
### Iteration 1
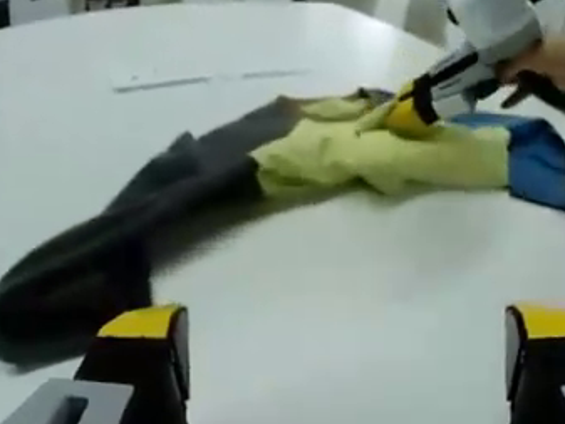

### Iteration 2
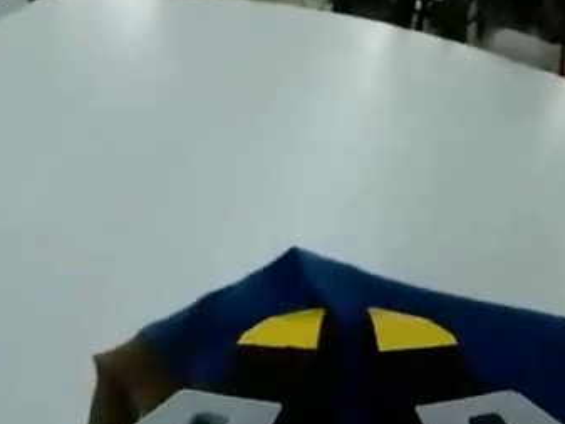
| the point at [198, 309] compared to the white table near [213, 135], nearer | point at [198, 309] |
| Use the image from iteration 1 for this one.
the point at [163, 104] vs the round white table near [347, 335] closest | round white table near [347, 335] |
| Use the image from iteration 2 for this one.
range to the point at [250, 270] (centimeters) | 14.7 |
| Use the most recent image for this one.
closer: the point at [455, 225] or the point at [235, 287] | point at [235, 287] |
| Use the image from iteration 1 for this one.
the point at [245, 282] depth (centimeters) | 21.3 |
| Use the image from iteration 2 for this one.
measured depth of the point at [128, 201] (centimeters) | 17.1 |
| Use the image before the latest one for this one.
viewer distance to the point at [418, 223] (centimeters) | 26.2 |
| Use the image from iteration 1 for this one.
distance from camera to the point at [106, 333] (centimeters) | 9.4 |
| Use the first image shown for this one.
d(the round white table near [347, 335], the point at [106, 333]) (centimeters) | 13.3 |
